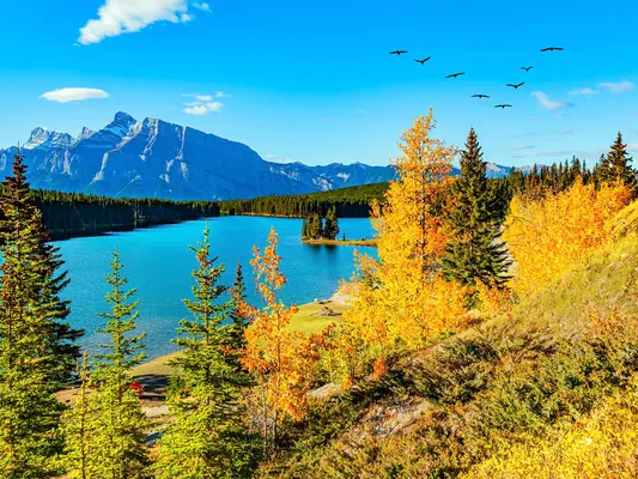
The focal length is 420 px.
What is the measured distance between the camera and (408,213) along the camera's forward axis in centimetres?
2328

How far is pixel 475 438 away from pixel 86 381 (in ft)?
53.2

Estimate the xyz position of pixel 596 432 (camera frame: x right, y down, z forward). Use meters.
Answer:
(5.33, 3.71, 8.18)

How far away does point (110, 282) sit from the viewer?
22.8 m

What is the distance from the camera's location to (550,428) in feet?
32.5

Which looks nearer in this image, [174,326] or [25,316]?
[25,316]

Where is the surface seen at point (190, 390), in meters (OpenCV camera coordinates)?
(-6.03, 7.14, 19.97)

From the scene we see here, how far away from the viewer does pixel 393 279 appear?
2215 centimetres

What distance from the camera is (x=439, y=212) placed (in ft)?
89.0

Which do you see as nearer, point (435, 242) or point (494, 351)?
point (494, 351)

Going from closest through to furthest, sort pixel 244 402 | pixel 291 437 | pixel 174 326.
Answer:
pixel 291 437
pixel 244 402
pixel 174 326

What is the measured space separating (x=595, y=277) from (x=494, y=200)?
44.5m

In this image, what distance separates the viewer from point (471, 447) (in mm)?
11135

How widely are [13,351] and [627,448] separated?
2630 cm

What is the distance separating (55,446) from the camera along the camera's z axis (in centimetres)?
2001

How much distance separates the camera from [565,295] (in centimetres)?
1713

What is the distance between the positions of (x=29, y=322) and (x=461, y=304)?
24.7 meters

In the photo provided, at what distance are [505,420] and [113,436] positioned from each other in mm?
14506

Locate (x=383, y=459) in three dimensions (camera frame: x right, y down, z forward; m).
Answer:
(1.92, 6.51, 12.59)

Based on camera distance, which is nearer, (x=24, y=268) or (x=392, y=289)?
(x=392, y=289)

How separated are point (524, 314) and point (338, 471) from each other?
10.5m

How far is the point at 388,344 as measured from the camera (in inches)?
869

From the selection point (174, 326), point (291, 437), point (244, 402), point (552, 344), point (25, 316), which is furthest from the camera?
point (174, 326)
